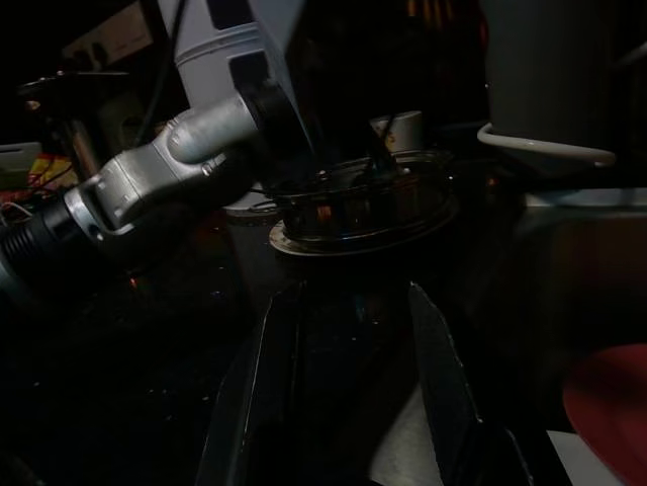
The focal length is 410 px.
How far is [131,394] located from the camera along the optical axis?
0.220 meters

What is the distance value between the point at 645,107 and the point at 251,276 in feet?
1.390

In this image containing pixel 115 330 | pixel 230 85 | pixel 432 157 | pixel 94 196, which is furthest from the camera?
pixel 230 85

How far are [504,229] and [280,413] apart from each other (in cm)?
36.5

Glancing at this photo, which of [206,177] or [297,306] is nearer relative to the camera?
[297,306]

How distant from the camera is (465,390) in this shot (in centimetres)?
6.9

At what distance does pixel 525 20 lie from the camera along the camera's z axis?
1.258 ft

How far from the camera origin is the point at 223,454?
0.201 ft

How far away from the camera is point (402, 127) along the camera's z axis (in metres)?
0.536

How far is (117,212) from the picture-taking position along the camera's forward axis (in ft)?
0.765

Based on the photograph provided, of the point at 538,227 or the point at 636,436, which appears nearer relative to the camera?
the point at 636,436

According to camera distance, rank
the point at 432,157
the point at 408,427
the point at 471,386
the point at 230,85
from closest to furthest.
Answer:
the point at 471,386 < the point at 408,427 < the point at 432,157 < the point at 230,85

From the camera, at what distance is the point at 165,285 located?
37.1 centimetres

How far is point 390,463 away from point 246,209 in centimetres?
41.7

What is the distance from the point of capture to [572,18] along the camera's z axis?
36.8cm

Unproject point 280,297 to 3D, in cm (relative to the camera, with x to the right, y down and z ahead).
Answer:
(-1.0, 1.4, 9.5)

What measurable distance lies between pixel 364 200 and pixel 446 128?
311 mm

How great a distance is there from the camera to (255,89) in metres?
0.248

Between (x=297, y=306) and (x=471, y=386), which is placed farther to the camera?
(x=297, y=306)

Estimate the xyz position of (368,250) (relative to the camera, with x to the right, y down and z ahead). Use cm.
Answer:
(3.7, 1.2, 33.4)

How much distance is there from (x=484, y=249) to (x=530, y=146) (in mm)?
131

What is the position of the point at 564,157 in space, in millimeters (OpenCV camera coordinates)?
(227, -74, 384)

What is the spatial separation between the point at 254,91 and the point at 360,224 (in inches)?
5.26
